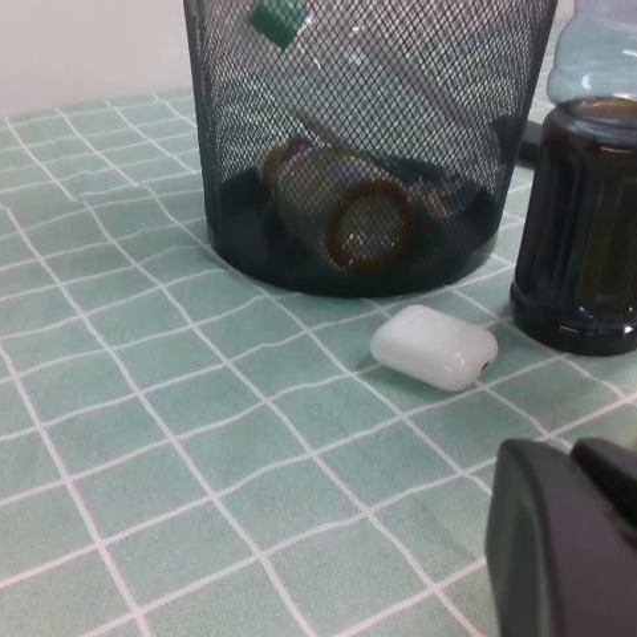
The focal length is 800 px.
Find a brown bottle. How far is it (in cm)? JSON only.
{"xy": [588, 291], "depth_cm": 37.8}
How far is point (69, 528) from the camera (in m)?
0.311
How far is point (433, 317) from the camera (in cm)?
38.9
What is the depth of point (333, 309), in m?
0.433
